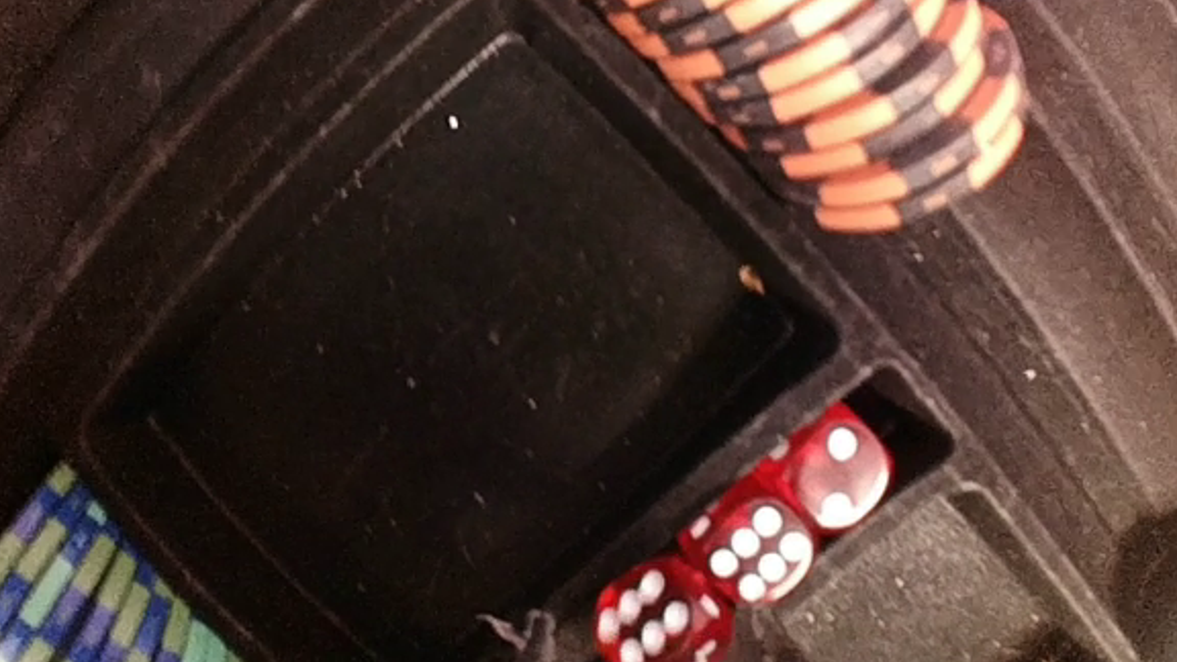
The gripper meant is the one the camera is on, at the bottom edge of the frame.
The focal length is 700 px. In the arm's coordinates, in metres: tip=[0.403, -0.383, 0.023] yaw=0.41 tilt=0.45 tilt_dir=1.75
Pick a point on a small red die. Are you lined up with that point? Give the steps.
Small red die: pixel (661, 620)
Where the gripper would land: (641, 634)
Offset right in the picture ≈ 0.002 m
Offset up in the picture ≈ 0.005 m
Picture right, in the arm's axes = (cos(yaw), sin(yaw)) = (cos(0.41), sin(0.41)) = (0.917, 0.399)
Picture up, in the arm's axes = (-sin(yaw), cos(yaw)) = (-0.399, 0.917)
Move = offset right × picture right + offset up × picture up = 0.002 × (0.917, 0.399) + 0.005 × (-0.399, 0.917) = (0.000, 0.005) m
Target = tip + move = (0.403, -0.383) + (0.000, 0.005) = (0.403, -0.378) m
Length of the move = √(0.000² + 0.005²) = 0.005 m
Lined up (within 0.02 m)? 0.005 < 0.02, so yes
